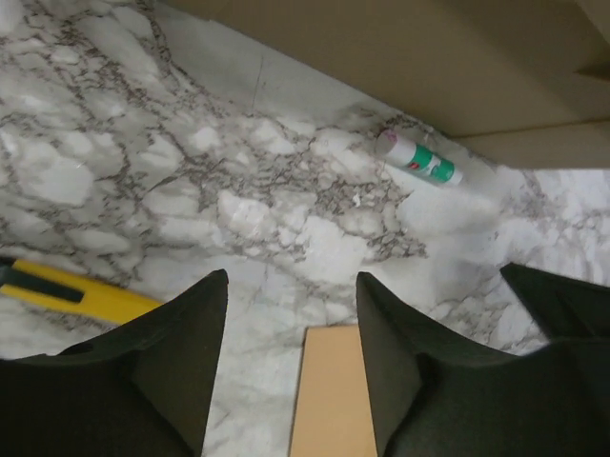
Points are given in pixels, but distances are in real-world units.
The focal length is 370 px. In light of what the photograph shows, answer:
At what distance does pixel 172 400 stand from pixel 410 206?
243 millimetres

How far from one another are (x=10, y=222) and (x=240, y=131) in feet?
0.380

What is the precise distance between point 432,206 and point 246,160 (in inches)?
6.64

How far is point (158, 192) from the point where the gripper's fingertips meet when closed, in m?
0.089

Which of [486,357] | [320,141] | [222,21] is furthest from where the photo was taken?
[320,141]

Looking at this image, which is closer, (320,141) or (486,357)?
(486,357)

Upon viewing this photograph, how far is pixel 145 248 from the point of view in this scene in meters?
0.188

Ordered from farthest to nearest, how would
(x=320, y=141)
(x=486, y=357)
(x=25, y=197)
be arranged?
(x=320, y=141), (x=25, y=197), (x=486, y=357)

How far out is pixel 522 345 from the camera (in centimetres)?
42.1

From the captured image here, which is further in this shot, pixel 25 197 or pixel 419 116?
pixel 419 116

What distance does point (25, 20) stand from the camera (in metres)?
0.153

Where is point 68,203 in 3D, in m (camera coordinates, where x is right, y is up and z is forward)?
(-0.109, 0.014, 0.168)

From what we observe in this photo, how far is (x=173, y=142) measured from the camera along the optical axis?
0.625 feet

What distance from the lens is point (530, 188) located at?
1.305ft

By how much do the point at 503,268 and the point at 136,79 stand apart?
27.1 cm

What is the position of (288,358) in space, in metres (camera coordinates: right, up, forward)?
(-0.013, -0.082, 0.243)

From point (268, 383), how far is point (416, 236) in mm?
159

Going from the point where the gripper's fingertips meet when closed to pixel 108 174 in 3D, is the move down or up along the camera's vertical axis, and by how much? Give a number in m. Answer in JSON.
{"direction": "up", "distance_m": 0.046}

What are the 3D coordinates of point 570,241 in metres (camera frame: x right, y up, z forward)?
(0.332, -0.010, 0.467)

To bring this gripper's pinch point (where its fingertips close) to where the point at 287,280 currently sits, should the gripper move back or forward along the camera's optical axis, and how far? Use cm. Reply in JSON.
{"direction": "forward", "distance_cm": 8.8}

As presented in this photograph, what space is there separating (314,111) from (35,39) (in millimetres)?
143

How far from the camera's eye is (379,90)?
246 millimetres

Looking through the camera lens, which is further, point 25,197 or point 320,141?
point 320,141

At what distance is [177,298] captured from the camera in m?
0.113

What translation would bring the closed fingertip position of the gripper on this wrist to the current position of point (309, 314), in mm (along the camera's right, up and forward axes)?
(7, -35, 100)

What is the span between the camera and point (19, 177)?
15.7cm

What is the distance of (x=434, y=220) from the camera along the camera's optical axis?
312mm
